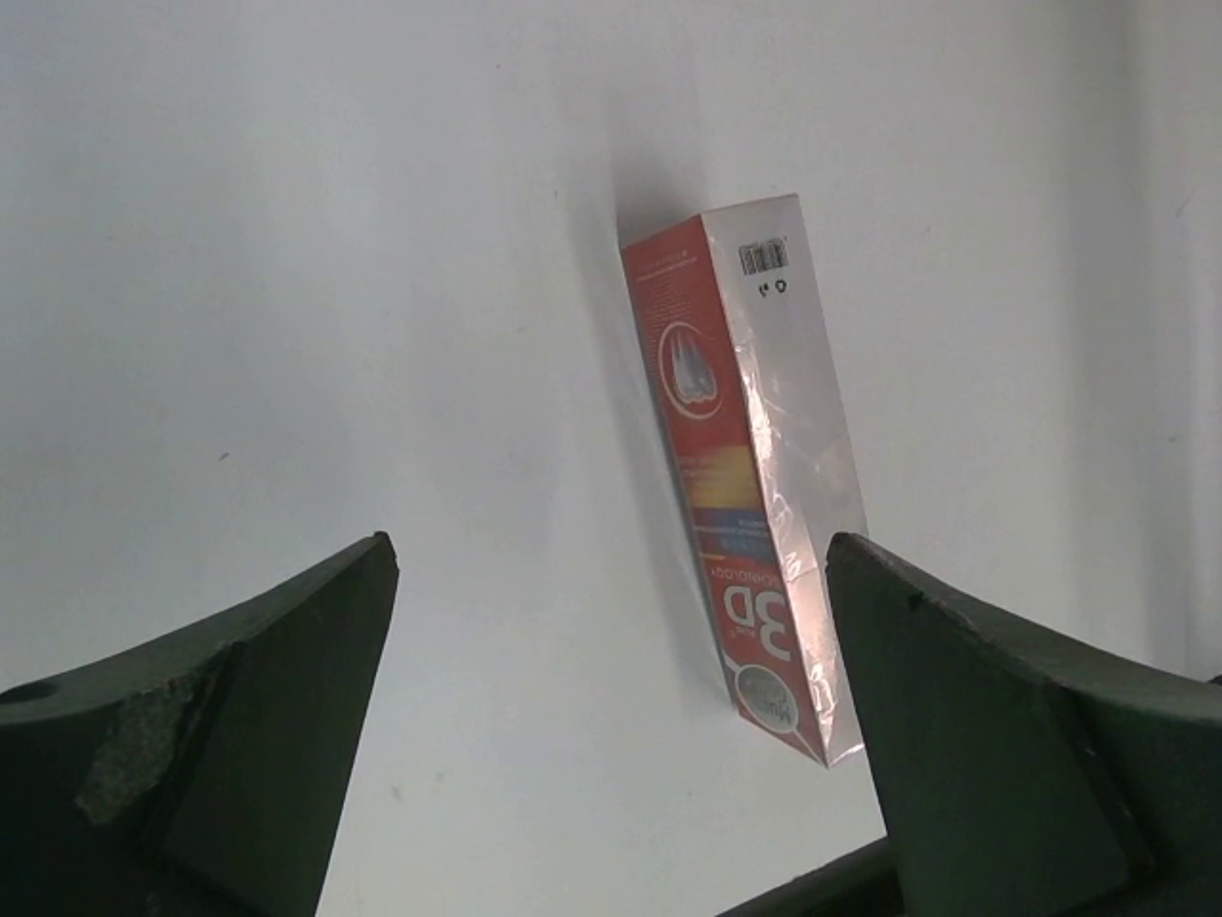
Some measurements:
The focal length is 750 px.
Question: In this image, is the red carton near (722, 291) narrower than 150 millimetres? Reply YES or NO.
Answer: YES

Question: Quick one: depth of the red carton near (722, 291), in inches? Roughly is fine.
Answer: Somewhere near 9 inches.

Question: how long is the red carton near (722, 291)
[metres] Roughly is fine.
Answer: Around 0.19 metres, longest side.

